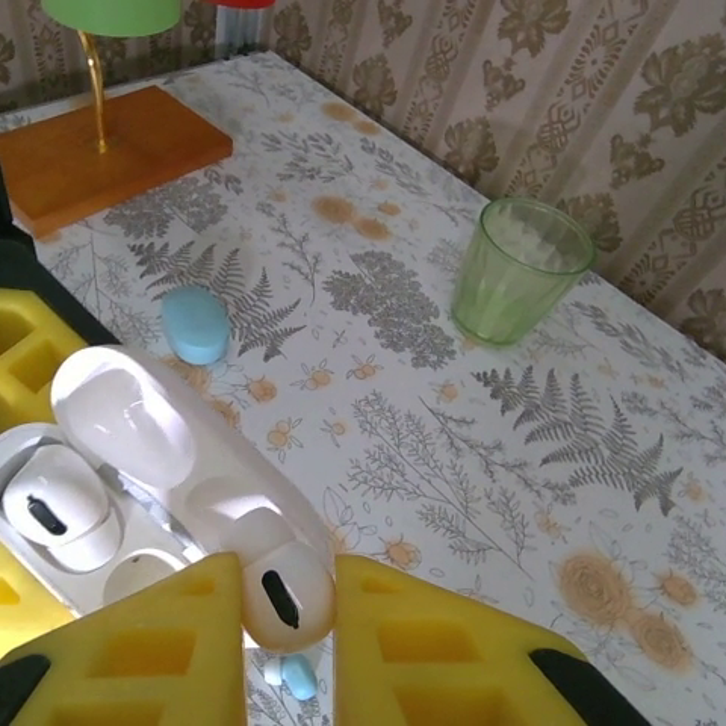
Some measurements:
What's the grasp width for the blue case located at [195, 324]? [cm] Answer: To fit around the blue case located at [195, 324], the fingers should spread 4.6 centimeters.
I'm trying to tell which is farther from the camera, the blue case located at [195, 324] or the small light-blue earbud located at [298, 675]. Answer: Of the blue case located at [195, 324] and the small light-blue earbud located at [298, 675], the more distant from the viewpoint is the blue case.
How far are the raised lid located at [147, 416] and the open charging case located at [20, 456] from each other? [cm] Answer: Measured point to point, the raised lid located at [147, 416] and the open charging case located at [20, 456] are 2.3 centimeters apart.
